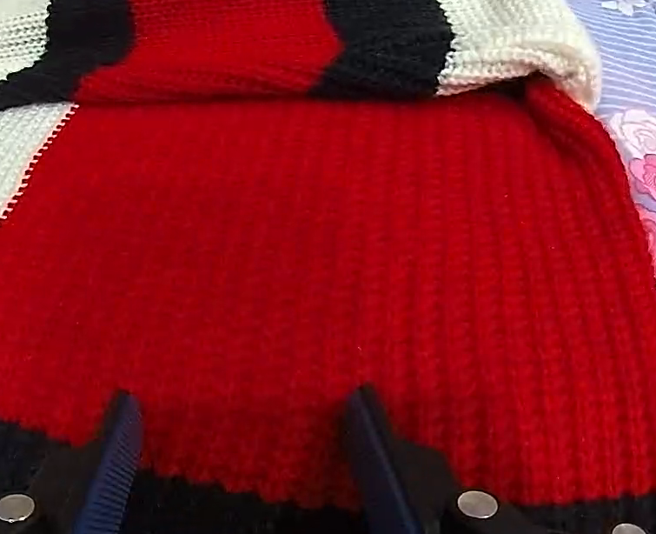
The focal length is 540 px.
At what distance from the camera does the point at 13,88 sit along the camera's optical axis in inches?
8.12

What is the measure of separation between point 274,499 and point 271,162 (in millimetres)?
103

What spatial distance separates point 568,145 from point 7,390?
189mm

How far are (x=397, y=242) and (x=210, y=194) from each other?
0.06 meters

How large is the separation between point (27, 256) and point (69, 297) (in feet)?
0.08

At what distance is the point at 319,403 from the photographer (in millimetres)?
120

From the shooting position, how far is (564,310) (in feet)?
0.42

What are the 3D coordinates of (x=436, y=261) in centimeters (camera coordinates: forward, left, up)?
(14.0, -2.9, 0.1)

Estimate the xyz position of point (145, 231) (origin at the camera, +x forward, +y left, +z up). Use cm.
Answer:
(15.2, 5.4, 1.0)

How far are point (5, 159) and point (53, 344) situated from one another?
0.310 feet

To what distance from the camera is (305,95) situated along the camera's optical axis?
0.624 ft

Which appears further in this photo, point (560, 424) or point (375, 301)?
point (375, 301)

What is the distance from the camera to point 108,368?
0.12 meters

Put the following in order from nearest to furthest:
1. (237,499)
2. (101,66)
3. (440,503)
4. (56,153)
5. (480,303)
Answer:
(440,503) < (237,499) < (480,303) < (56,153) < (101,66)

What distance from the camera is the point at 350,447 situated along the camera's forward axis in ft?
0.35

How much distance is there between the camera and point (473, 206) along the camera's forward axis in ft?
0.50

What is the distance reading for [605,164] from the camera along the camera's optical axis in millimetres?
160

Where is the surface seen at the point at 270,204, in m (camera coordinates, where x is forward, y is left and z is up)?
(0.156, 0.017, 0.018)

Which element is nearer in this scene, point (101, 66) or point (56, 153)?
point (56, 153)

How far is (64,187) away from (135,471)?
10.4 cm

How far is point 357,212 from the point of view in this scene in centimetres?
15.3

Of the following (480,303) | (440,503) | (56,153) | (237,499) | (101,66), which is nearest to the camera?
(440,503)

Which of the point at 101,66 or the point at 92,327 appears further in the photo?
the point at 101,66
